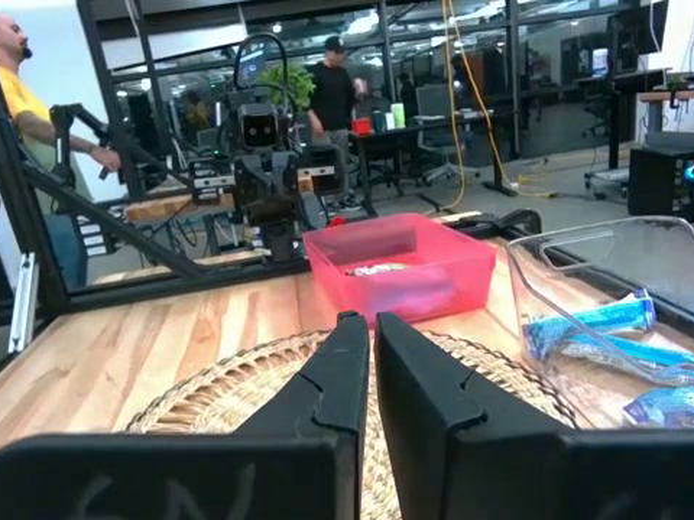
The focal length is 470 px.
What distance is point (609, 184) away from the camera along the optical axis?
4.036 meters

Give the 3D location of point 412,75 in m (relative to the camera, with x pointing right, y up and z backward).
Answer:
(0.637, 1.795, -4.582)

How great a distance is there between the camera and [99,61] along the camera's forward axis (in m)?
1.675

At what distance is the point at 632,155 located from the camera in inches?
130.96

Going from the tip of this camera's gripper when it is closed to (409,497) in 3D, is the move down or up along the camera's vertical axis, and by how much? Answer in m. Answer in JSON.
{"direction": "down", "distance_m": 0.023}

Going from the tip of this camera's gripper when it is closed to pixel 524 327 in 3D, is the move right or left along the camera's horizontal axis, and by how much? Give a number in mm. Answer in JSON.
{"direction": "right", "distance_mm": 168}

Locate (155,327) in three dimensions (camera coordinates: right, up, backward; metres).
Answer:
(-0.261, -0.091, -0.632)

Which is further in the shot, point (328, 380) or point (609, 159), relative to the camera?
point (609, 159)

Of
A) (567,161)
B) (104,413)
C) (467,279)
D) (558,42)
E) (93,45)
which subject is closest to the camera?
(104,413)

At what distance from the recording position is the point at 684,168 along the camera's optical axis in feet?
9.870

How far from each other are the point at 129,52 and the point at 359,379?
17.925ft

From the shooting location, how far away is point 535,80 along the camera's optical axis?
469.4 centimetres

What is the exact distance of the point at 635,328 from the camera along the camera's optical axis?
0.446 meters

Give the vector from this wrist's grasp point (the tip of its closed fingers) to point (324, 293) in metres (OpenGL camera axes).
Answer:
(-0.039, -0.030, -0.549)

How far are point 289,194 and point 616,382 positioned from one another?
38.0 cm

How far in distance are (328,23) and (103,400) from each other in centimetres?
479.8

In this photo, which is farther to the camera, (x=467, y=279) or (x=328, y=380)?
(x=467, y=279)

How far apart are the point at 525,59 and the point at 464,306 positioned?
16.009 feet

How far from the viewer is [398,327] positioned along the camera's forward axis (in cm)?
9.6

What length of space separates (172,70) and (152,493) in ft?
17.141

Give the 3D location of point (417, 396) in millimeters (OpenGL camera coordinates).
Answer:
(11, -21, -74)

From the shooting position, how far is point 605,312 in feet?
1.456

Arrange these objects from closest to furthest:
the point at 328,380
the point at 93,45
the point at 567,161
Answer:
1. the point at 328,380
2. the point at 93,45
3. the point at 567,161

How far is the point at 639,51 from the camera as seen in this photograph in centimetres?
365.9

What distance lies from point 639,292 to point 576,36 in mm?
5038

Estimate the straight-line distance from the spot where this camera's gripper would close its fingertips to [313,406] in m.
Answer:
0.047

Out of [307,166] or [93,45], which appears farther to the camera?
[93,45]
